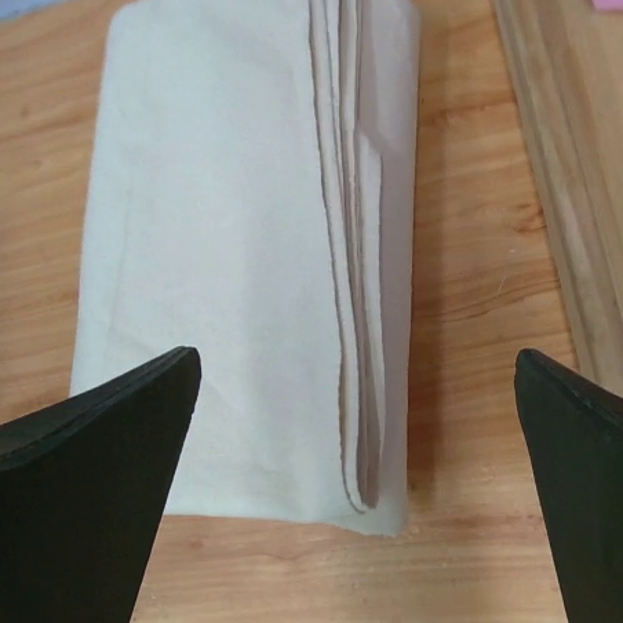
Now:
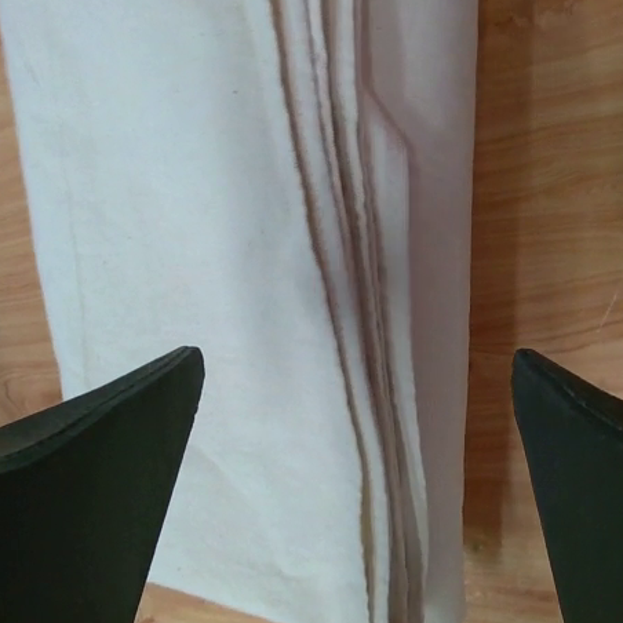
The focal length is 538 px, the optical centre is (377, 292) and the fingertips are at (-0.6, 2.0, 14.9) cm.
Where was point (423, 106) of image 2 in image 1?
[388, 136]
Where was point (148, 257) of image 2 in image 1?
[187, 230]
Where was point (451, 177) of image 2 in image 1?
[402, 182]
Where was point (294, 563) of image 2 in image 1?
[275, 458]
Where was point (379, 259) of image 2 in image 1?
[361, 211]
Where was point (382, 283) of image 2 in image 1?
[362, 228]
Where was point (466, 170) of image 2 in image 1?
[411, 181]
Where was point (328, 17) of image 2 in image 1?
[342, 79]
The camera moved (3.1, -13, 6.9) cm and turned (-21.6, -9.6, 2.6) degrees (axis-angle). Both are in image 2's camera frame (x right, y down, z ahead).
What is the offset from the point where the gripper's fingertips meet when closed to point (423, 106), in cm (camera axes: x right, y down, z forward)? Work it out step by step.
Same point in image 1: (388, 136)
Lens distortion: small
Without the rotation = (388, 136) rotated by (21.6, 9.6, -2.6) degrees = (479, -134)
Shift in y = -134 - 106 = -240 px
Pixels from centre = -134 - 292 = -426 px
Depth = (focal length * move down - pixels from centre * move ahead) / shift = (538 * (-13) - (-426) * 6.9) / (-240) = (-6994 - (-2939.4)) / (-240) = -4054.6 / (-240) = 16.9 cm
Right of the camera = (x - centre x) * depth / focal length = (423 - 377) * 16.9 / 538 = 1.4 cm
Down from the camera = (y - centre y) * depth / focal length = (106 - 292) * 16.9 / 538 = -5.8 cm
Offset = (right, down, depth) - fingertips = (1.4, -5.8, 16.9) - (-0.6, 2.0, 14.9) = (2.0, -7.8, 2.0) cm
Between the fingers? no
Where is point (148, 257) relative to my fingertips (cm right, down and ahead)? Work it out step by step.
Same point in image 1: (187, 230)
Lens distortion: small
Without the rotation = (187, 230) rotated by (21.6, 9.6, -2.6) degrees = (261, 20)
Shift in y = 20 - 257 = -237 px
Pixels from centre = 20 - 292 = -272 px
Depth = (focal length * move down - pixels from centre * move ahead) / shift = (538 * (-13) - (-272) * 6.9) / (-237) = (-6994 - (-1876.8)) / (-237) = -5117.2 / (-237) = 21.6 cm
Right of the camera = (x - centre x) * depth / focal length = (148 - 377) * 21.6 / 538 = -9.2 cm
Down from the camera = (y - centre y) * depth / focal length = (257 - 292) * 21.6 / 538 = -1.4 cm
Offset = (right, down, depth) - fingertips = (-9.2, -1.4, 21.6) - (-0.6, 2.0, 14.9) = (-8.6, -3.4, 6.7) cm
Between the fingers? no
